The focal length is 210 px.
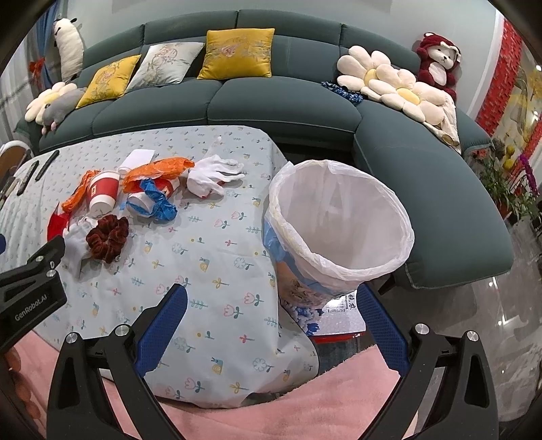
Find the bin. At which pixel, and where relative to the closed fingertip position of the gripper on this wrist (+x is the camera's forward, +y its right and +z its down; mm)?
(339, 223), offset (352, 157, -45)

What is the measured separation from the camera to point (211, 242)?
296 mm

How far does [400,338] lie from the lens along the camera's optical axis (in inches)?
2.50

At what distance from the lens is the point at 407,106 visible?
87.9cm

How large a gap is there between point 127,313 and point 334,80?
58.56 inches

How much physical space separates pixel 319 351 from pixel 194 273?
543 mm

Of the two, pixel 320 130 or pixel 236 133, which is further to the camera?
pixel 320 130

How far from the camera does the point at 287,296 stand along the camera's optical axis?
1.468 ft

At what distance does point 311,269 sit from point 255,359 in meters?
0.14

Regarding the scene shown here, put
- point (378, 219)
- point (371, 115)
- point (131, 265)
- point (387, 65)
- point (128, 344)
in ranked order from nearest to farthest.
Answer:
point (128, 344)
point (131, 265)
point (378, 219)
point (371, 115)
point (387, 65)

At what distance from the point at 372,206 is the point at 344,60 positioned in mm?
1181

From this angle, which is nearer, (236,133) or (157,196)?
(157,196)

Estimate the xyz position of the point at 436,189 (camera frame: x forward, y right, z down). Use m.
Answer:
(0.524, 0.537, -0.123)

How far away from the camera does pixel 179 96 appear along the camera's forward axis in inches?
30.91

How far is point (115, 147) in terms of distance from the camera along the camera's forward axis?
0.44 meters

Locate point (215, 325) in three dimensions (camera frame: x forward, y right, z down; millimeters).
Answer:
(227, -68, 118)

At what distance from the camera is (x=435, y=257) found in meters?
0.42

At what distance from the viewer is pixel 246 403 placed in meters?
0.20
